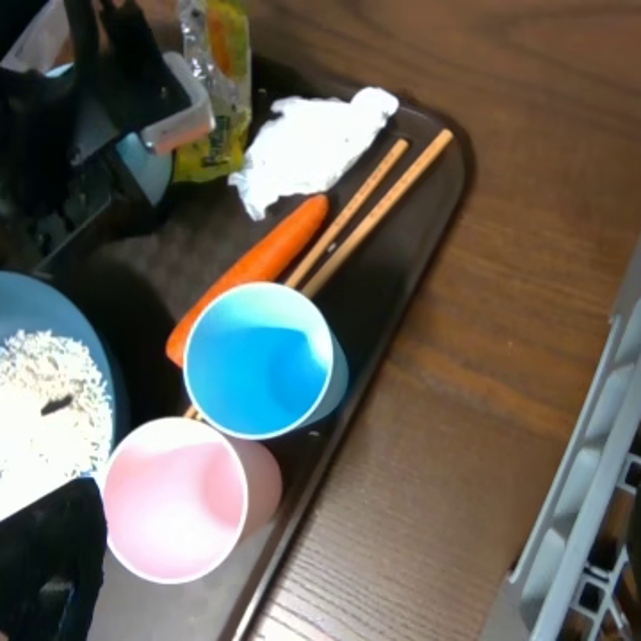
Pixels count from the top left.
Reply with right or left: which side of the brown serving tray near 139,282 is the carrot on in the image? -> right
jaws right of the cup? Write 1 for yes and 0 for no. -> 1
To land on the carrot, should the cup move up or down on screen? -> up
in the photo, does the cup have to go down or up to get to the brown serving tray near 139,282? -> up
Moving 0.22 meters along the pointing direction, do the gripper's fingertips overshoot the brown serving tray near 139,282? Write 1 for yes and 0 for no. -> 0
